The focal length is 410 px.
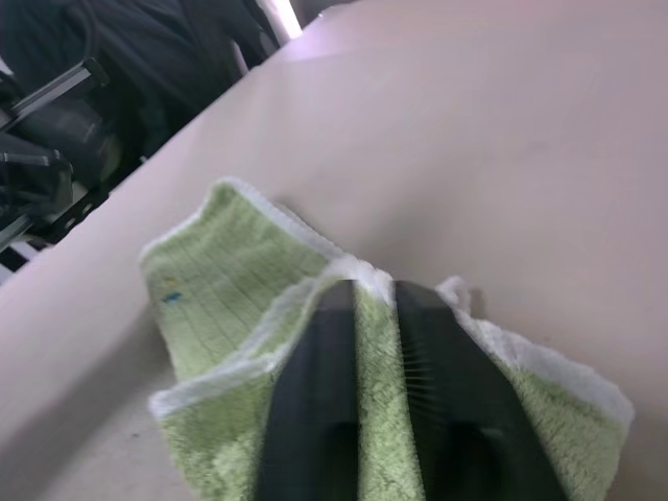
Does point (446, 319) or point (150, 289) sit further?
point (150, 289)

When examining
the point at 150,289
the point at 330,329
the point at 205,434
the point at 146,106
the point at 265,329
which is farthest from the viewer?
the point at 146,106

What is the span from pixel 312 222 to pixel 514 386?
0.23 metres

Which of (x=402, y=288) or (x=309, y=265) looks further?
(x=309, y=265)

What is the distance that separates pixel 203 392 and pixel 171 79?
87.0 cm

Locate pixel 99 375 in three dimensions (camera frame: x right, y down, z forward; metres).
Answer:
(-0.156, 0.082, 0.277)

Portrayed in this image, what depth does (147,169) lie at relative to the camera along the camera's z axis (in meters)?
0.59

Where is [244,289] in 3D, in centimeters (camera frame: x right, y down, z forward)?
(-4.7, 2.0, 22.7)

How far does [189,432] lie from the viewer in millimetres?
134

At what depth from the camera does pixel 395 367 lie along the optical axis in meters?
0.09

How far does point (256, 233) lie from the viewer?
0.856 ft

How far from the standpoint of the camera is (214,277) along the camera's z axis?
251mm

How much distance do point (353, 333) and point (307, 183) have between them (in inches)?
10.40

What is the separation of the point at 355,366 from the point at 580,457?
7.2cm

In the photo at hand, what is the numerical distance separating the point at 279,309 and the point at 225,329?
0.03m

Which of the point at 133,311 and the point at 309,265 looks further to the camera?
the point at 133,311

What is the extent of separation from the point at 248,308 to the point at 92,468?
0.12 m

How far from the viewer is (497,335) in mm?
122

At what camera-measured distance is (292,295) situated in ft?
0.66

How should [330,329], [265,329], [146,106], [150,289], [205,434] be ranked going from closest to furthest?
[330,329] → [205,434] → [265,329] → [150,289] → [146,106]

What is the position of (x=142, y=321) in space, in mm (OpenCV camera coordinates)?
(-136, 49, 298)

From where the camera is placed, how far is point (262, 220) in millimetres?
263

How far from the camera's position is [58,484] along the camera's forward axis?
0.23 m
